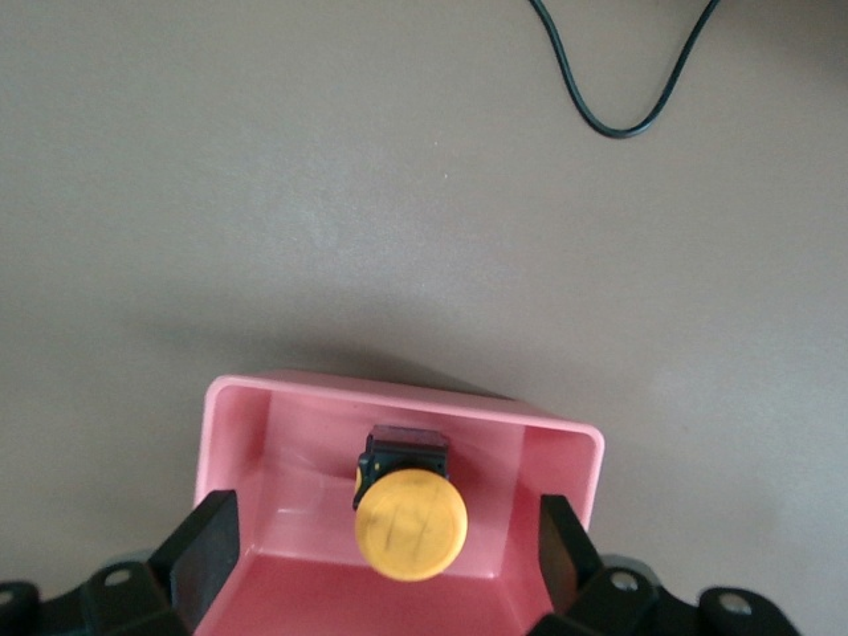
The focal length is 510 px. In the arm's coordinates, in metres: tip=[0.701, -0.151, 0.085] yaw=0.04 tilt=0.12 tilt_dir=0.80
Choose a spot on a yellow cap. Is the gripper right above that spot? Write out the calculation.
Yellow cap: pixel (411, 526)
Going straight down, the gripper lands at: (392, 494)
Gap right in the image: about 0.006 m
Gap up in the image: about -0.010 m
Image right, in the arm's axes = (cos(yaw), sin(yaw)) = (cos(0.04), sin(0.04)) = (0.999, 0.040)
Image up, in the arm's axes = (-sin(yaw), cos(yaw)) = (-0.040, 0.999)
Move = gap right * image right + gap up * image up = 0.006 * (0.999, 0.040) + (-0.010) * (-0.040, 0.999) = (0.006, -0.010) m
New position = tip + move = (0.701, -0.151) + (0.006, -0.010) = (0.707, -0.161) m
Length of the move = sqrt(0.006^2 + (-0.010)^2) = 0.012 m
Lined up (within 0.02 m)? 0.012 < 0.02, so yes
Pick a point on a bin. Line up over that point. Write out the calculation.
Bin: pixel (398, 395)
Going straight down, the gripper lands at: (392, 494)
Gap right in the image: about 0.003 m
Gap up in the image: about 0.029 m
Image right, in the arm's axes = (cos(yaw), sin(yaw)) = (cos(0.04), sin(0.04)) = (0.999, 0.040)
Image up, in the arm's axes = (-sin(yaw), cos(yaw)) = (-0.040, 0.999)
Move = gap right * image right + gap up * image up = 0.003 * (0.999, 0.040) + 0.029 * (-0.040, 0.999) = (0.002, 0.029) m
New position = tip + move = (0.701, -0.151) + (0.002, 0.029) = (0.703, -0.122) m
Length of the move = sqrt(0.002^2 + 0.029^2) = 0.029 m
Lined up already (within 0.02 m)? 0.029 >= 0.02, so no
